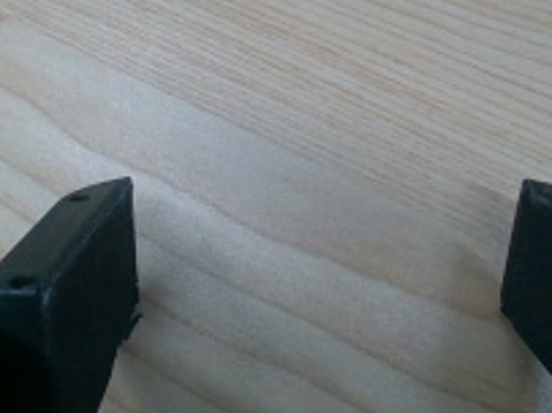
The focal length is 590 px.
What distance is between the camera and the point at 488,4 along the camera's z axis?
142 mm

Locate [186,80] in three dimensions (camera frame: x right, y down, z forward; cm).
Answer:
(-2.0, -2.8, 13.1)

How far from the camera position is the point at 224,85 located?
13.1 centimetres

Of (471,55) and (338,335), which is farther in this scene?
(471,55)

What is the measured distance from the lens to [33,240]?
7.2 cm

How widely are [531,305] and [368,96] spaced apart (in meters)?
0.060

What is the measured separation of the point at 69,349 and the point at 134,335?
37 millimetres

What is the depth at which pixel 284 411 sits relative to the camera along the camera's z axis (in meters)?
0.099

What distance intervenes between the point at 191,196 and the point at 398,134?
0.045 meters

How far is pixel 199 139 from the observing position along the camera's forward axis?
0.124 meters

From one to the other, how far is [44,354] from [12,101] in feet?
0.270

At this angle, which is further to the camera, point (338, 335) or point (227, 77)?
point (227, 77)

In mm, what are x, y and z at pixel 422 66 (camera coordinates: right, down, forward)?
(33, -32, 134)

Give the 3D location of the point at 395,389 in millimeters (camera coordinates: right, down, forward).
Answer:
(20, 31, 101)

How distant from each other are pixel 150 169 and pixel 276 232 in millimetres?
29

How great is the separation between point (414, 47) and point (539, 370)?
2.92 inches

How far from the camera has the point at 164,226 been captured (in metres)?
0.115

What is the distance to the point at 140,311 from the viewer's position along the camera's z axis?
107 millimetres

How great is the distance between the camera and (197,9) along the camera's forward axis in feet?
0.463

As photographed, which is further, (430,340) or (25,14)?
(25,14)

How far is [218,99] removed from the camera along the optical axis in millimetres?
129
